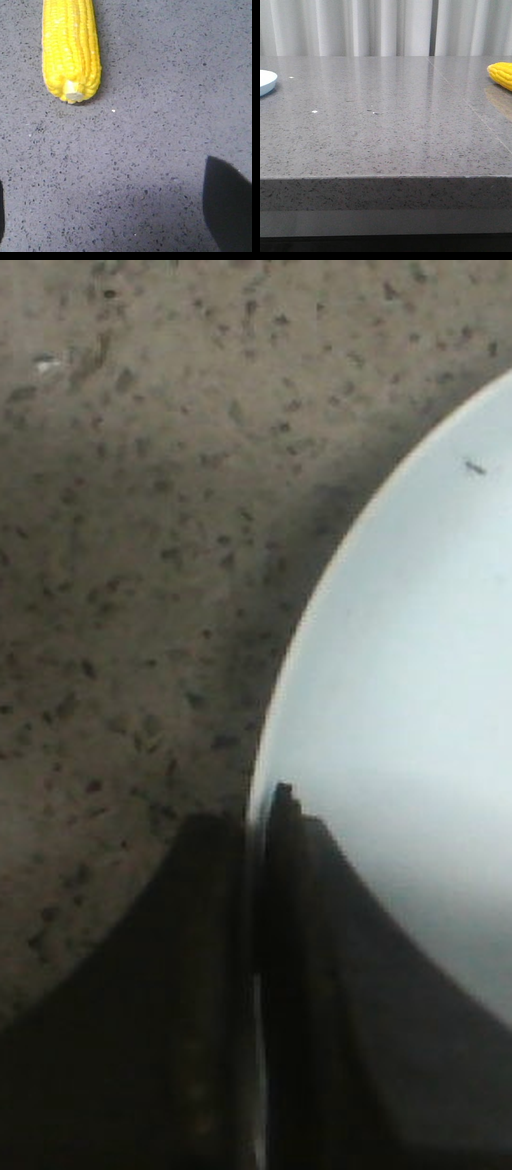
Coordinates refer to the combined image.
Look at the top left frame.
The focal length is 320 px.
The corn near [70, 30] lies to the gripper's left.
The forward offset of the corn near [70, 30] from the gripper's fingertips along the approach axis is 177 mm.
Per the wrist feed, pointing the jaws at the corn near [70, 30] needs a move up.
